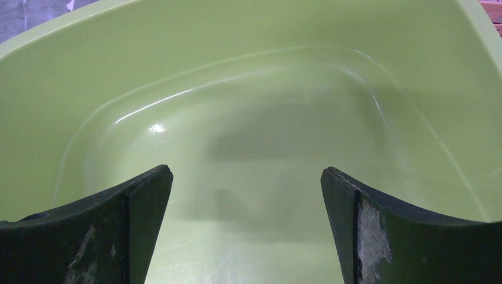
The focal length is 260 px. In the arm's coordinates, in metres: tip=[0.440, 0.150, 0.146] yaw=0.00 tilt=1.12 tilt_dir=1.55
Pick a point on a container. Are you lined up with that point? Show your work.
Container: at (251, 93)
Where the gripper would land, going straight down: (246, 180)
Offset right in the image: about 0.003 m
Offset up in the image: about 0.067 m
Image right, in the arm's axes = (cos(yaw), sin(yaw)) = (cos(0.00), sin(0.00)) = (1.000, 0.000)
Image up, in the arm's axes = (-sin(yaw), cos(yaw)) = (0.000, 1.000)
Move = offset right * image right + offset up * image up = 0.003 * (1.000, 0.000) + 0.067 * (0.000, 1.000) = (0.003, 0.067) m
New position = tip + move = (0.440, 0.150) + (0.003, 0.067) = (0.443, 0.217) m
Distance to move = sqrt(0.003^2 + 0.067^2) = 0.067 m
Lined up (within 0.02 m)? 0.067 >= 0.02, so no
